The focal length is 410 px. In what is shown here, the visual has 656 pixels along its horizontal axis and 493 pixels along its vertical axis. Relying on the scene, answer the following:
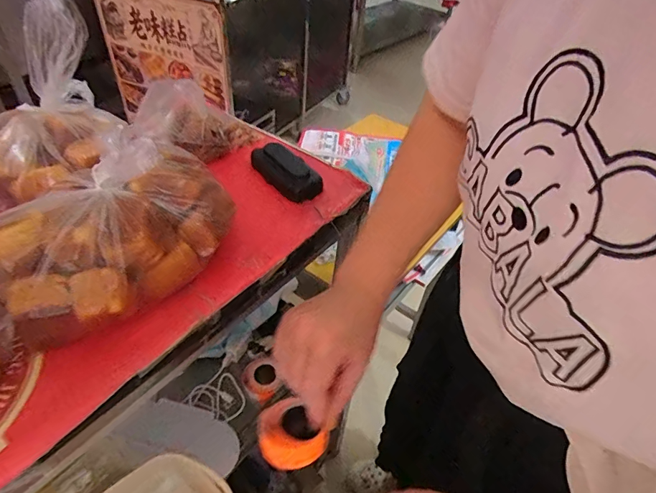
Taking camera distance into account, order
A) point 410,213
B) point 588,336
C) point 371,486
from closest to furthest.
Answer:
point 588,336, point 410,213, point 371,486

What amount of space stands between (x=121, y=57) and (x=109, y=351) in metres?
2.051

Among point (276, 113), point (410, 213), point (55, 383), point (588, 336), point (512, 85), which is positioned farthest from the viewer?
point (276, 113)

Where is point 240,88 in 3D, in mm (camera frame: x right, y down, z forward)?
(-530, -955, 2502)

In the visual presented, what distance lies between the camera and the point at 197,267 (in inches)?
15.11

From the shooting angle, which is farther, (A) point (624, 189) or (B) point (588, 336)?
(B) point (588, 336)

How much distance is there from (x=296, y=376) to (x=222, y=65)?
1.646m

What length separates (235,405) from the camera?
0.642 metres

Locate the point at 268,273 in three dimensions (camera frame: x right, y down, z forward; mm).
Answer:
(-61, 27, 421)

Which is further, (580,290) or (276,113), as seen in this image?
(276,113)

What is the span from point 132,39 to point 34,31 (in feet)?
5.832

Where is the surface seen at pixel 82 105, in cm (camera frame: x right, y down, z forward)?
(-27.0, -15.5, 45.6)

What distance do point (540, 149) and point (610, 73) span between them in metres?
0.048

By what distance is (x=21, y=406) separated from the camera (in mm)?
299

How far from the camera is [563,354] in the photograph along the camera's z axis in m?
0.243

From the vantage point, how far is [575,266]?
0.694ft

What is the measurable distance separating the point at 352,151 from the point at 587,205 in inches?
33.56

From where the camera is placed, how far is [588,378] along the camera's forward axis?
23.6 centimetres

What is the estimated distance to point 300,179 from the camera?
1.700 ft

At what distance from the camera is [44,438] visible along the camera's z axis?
28.6 centimetres

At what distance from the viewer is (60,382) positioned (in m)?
0.309

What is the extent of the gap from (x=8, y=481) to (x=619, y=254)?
38.4 cm

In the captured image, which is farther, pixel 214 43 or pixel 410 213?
pixel 214 43
